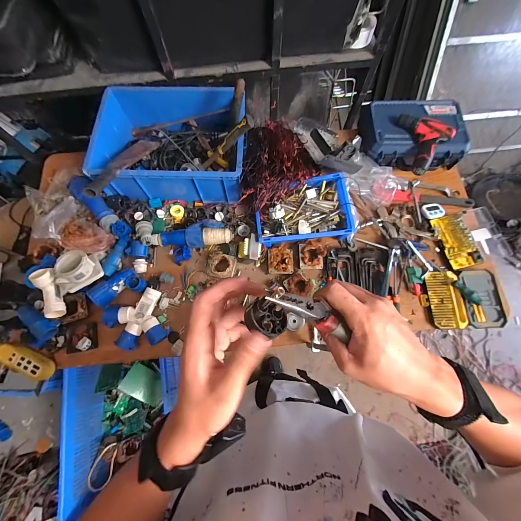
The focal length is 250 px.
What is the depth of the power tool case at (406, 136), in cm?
92.5
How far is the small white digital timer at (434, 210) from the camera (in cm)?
90.0
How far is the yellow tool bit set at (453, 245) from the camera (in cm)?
86.5
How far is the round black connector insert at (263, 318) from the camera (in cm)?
22.0
